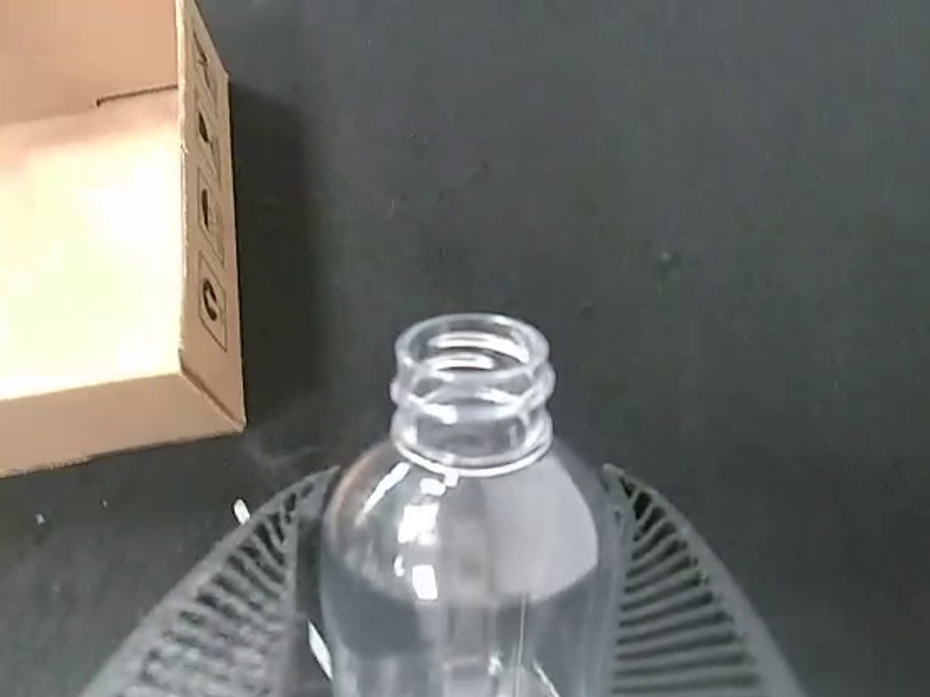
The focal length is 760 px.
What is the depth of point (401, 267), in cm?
26.4
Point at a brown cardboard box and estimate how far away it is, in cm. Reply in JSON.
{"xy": [86, 339], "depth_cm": 26.3}
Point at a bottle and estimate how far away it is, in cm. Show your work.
Position in the image: (470, 548)
Edges: (320, 558), (614, 558)
Apparent span = 614 - 320 = 294 px
Real span ≈ 4.2 cm
Depth = focal length × real span / apparent span = 760 × 4.2 / 294 = 10.9 cm
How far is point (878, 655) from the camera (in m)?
0.203
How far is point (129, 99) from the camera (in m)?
0.294
